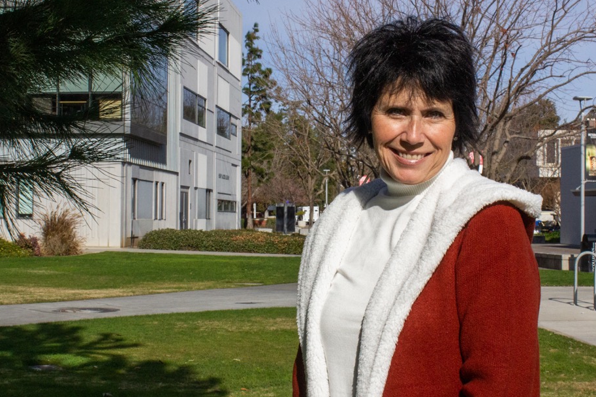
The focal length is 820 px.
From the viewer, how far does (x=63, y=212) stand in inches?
1084

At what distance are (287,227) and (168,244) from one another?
57.1 feet

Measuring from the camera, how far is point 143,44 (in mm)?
3874

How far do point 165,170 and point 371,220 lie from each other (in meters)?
35.7

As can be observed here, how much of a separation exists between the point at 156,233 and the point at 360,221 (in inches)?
1228

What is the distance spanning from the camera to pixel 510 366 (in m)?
1.85

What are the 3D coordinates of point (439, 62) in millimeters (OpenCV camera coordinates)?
(386, -370, 2238)

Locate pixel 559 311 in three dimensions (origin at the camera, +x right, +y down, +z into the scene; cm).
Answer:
(413, 178, 1291)

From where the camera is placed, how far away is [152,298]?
14456mm

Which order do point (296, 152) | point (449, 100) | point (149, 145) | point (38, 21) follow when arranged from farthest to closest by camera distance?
point (149, 145), point (296, 152), point (38, 21), point (449, 100)

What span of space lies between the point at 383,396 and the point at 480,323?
1.08ft

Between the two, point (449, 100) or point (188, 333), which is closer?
point (449, 100)

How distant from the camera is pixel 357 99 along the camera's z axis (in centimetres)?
250

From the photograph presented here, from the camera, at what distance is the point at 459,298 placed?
6.39 feet

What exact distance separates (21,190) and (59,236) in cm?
2527

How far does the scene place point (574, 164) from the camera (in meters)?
43.5

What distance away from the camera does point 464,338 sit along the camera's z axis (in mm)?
1921

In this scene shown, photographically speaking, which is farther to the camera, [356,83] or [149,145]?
[149,145]

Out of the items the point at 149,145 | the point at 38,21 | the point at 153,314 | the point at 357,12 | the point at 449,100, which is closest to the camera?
the point at 449,100

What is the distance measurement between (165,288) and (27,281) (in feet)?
11.3

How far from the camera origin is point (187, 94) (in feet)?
132

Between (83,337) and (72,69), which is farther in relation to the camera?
(83,337)

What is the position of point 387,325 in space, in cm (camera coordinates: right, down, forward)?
(22, 31, 201)
